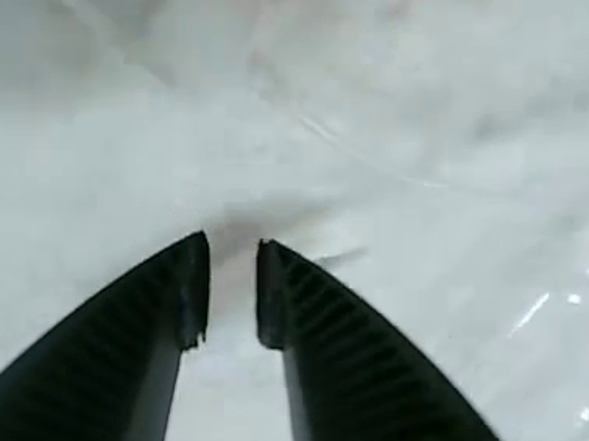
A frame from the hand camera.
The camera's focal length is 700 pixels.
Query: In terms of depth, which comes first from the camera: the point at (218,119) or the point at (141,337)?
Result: point at (141,337)
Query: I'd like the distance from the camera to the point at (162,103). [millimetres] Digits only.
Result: 141
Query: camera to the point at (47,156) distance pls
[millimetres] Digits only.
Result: 137
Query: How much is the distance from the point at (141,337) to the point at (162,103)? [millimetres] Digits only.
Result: 53
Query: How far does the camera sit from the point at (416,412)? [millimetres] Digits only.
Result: 96
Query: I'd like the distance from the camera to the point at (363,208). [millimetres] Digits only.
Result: 182
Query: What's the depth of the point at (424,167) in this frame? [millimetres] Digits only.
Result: 183
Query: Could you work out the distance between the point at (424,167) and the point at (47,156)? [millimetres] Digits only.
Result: 94
